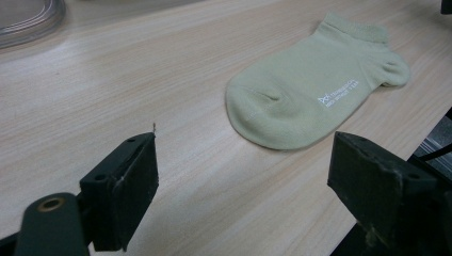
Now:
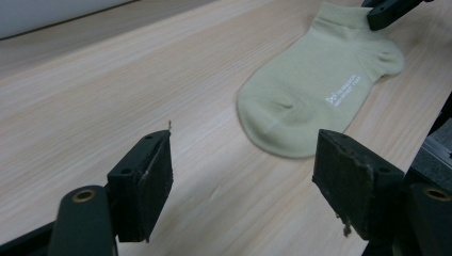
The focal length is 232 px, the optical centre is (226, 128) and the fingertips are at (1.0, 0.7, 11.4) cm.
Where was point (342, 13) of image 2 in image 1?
[347, 24]
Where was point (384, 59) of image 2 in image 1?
[387, 69]
